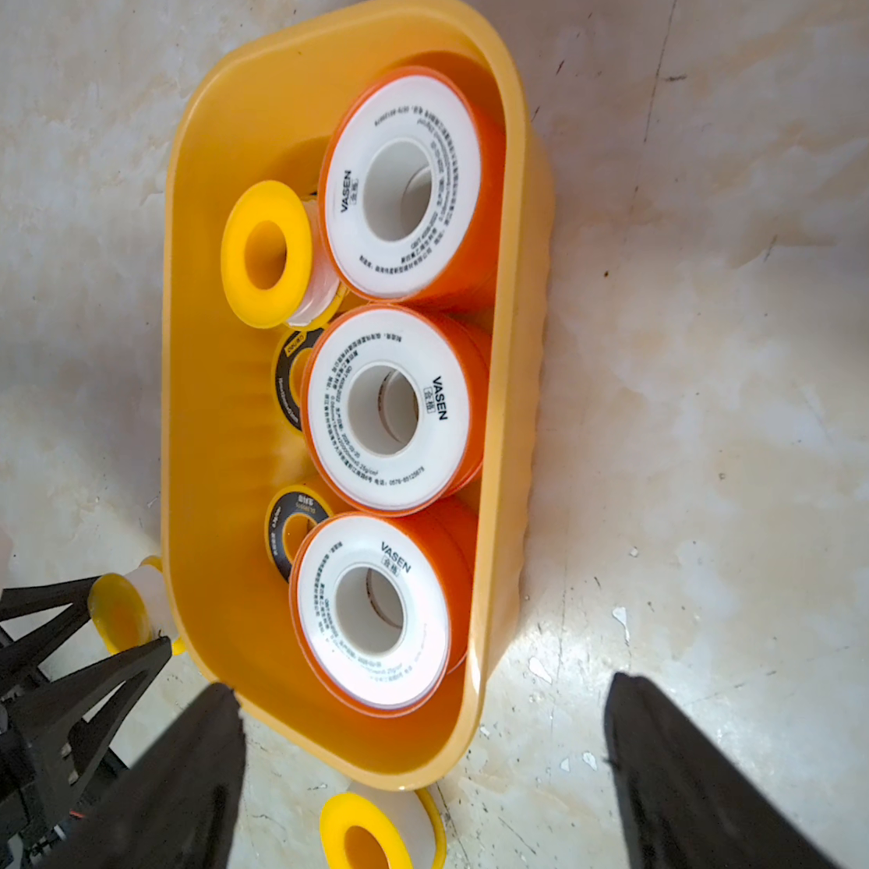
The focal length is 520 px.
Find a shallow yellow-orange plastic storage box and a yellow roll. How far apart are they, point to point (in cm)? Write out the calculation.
Shallow yellow-orange plastic storage box: at (269, 104), depth ≈ 21.9 cm
Yellow roll: at (378, 828), depth ≈ 23.9 cm
Difference across the image ≈ 30.1 cm
Depth difference = 23.9 − 21.9 = 2.0 cm
Total distance = √(difference across the image² + depth difference²) = √(30.1² + 2.0²) = 30.2 cm
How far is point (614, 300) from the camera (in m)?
0.195
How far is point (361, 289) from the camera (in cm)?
19.4
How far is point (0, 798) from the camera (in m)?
0.221
